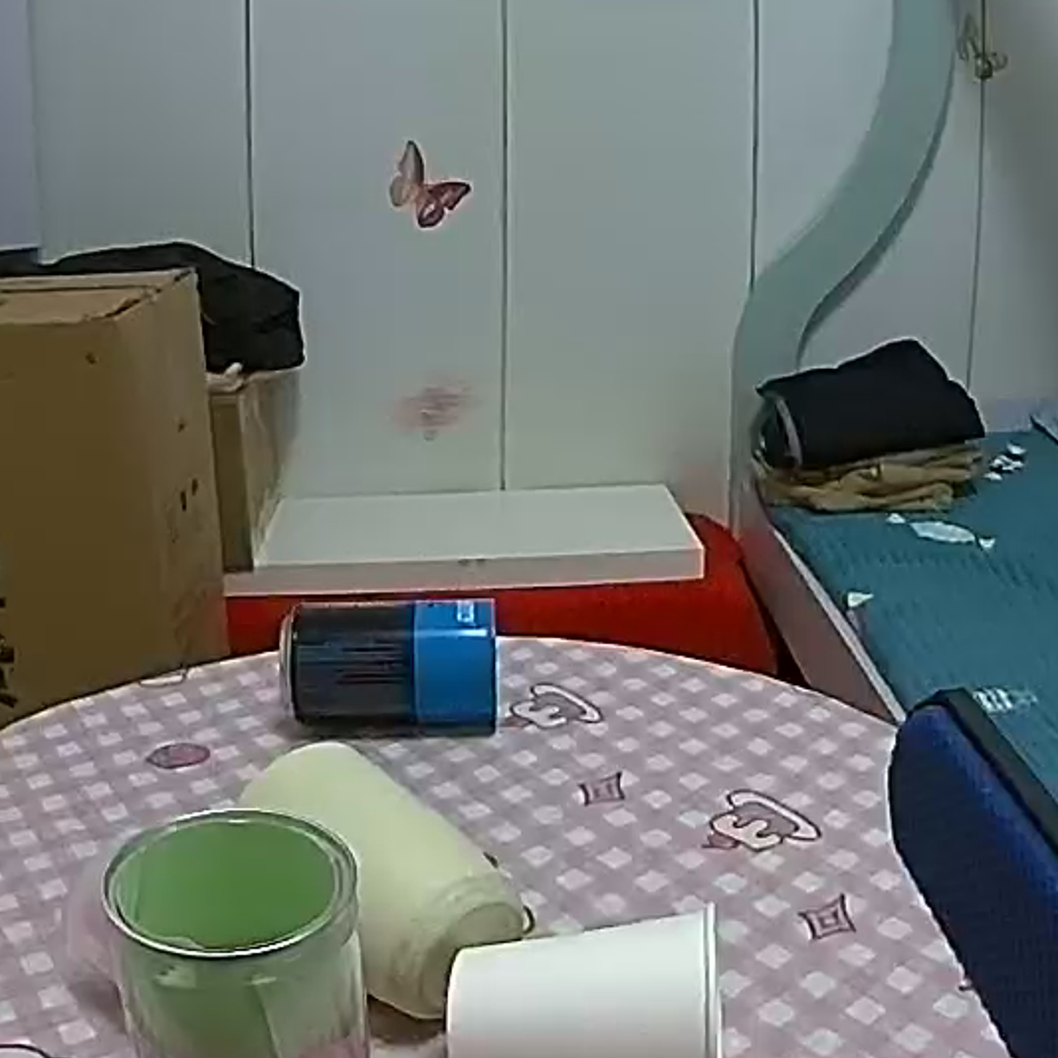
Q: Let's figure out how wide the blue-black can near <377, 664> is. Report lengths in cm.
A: It measures about 6.7 centimetres.
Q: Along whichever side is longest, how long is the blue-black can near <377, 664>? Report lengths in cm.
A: 10.7 centimetres end to end.
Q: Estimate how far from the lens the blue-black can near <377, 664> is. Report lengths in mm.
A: It's 610 millimetres away.
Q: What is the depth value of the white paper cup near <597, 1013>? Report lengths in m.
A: Looks like 0.335 metres.
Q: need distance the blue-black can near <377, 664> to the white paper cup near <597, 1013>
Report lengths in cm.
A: Approximately 28.7 centimetres.
